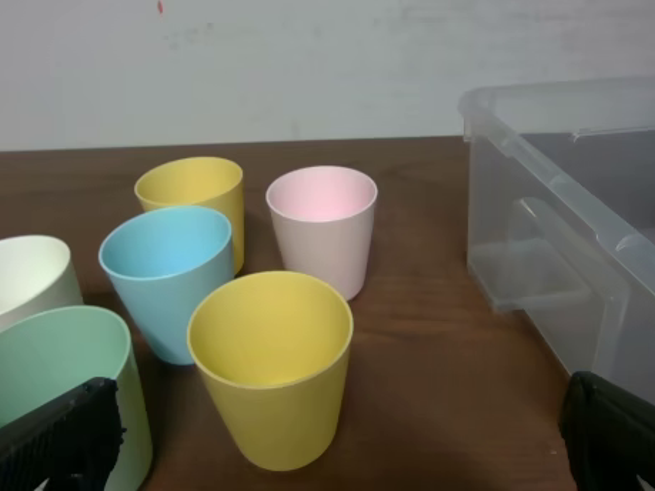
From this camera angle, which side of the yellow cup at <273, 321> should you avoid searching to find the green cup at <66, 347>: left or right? Right.
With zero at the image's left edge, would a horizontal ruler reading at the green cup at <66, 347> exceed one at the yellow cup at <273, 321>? No.
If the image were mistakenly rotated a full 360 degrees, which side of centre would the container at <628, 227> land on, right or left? Right.
